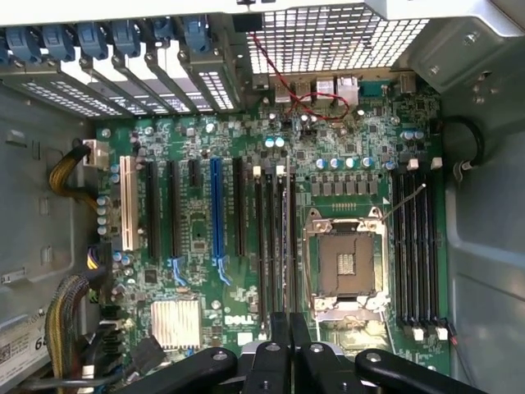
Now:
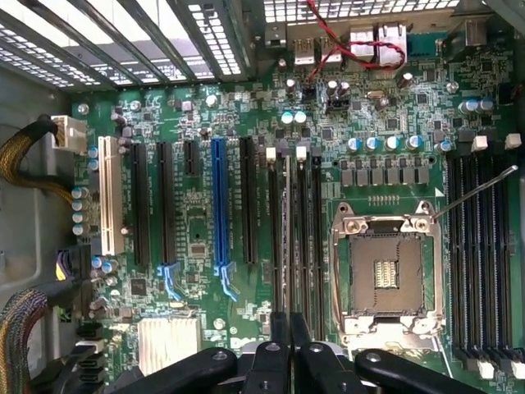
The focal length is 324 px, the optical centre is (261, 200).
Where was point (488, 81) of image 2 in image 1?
[421, 116]
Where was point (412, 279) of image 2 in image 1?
[365, 267]
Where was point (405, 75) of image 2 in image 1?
[359, 112]
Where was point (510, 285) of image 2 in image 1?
[438, 271]
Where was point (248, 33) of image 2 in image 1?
[239, 81]
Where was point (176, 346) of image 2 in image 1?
[182, 323]
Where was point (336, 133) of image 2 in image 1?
[308, 154]
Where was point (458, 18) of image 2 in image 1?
[394, 73]
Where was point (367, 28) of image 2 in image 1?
[329, 78]
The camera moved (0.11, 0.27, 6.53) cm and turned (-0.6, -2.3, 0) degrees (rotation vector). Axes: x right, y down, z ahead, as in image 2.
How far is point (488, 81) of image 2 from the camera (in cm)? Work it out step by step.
In image 1: (421, 116)
Lens distortion: small
With the camera's turn undone = (421, 116) rotated by (0.6, 2.3, 0) degrees = (438, 111)
Parallax in x = 438 − 488 = -50 px
Pixels from centre = 438 − 261 = 177 px
Depth = (focal length × move right − pixels from centre × move ahead) ÷ parallax = (324 × 0.11 − 177 × 6.53) ÷ (-50) = (35.64 − 1155.81) ÷ (-50) = -1120.17 ÷ (-50) = 22.4 cm
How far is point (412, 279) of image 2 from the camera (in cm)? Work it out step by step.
In image 1: (365, 267)
Lens distortion: small
With the camera's turn undone = (365, 267) rotated by (0.6, 2.3, 0) degrees = (379, 264)
Parallax in x = 379 − 412 = -33 px
Pixels from centre = 379 − 261 = 118 px
Depth = (focal length × move right − pixels from centre × move ahead) ÷ parallax = (324 × 0.11 − 118 × 6.53) ÷ (-33) = (35.64 − 770.54) ÷ (-33) = -734.9 ÷ (-33) = 22.3 cm
